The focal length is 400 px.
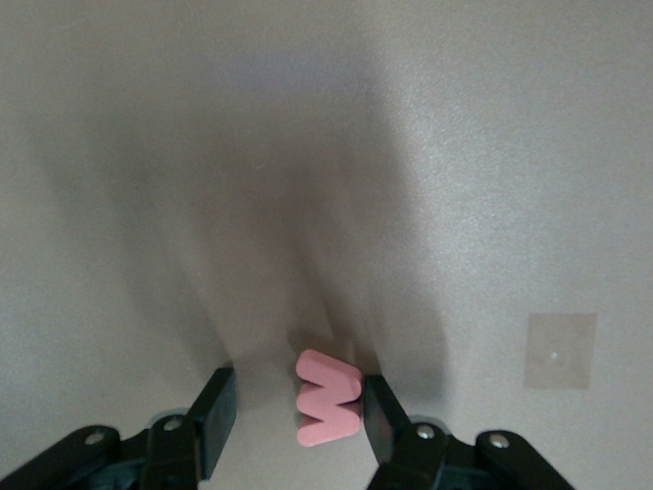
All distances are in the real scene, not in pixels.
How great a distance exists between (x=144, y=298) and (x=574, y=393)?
0.166m

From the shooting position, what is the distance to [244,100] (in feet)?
0.437

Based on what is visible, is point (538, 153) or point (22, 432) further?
point (22, 432)

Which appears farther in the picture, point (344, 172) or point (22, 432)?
point (22, 432)

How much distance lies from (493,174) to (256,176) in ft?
0.266

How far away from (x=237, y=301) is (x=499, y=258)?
0.314 ft

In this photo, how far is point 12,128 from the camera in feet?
0.454

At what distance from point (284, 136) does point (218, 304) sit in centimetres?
6.6

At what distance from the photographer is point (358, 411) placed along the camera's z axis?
14.9 cm

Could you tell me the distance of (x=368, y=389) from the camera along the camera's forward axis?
5.60 inches

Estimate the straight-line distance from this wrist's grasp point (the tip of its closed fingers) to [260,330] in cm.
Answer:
3.6

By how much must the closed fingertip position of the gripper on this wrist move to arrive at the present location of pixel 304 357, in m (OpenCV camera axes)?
(0.002, -0.019, -0.020)

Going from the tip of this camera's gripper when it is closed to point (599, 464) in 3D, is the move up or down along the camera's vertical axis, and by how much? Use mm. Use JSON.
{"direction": "down", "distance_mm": 25}

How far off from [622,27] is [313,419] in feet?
0.555

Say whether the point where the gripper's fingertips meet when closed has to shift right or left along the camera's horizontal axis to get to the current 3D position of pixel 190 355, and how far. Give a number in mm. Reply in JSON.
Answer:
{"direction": "left", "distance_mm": 43}

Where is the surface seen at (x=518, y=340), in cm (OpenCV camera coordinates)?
(7.0, 3.4, 14.4)

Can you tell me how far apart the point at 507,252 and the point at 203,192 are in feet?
0.358

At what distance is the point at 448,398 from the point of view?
0.150 m

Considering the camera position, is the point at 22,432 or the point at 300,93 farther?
the point at 22,432

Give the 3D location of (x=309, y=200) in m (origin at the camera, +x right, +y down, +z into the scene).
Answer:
(-0.007, -0.016, 0.138)

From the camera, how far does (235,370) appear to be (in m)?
0.152

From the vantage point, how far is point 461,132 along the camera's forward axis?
5.18 inches

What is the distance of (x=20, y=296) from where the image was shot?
150 millimetres

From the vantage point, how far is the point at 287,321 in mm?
147

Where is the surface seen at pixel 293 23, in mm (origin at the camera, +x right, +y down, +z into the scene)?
(-12, -73, 128)
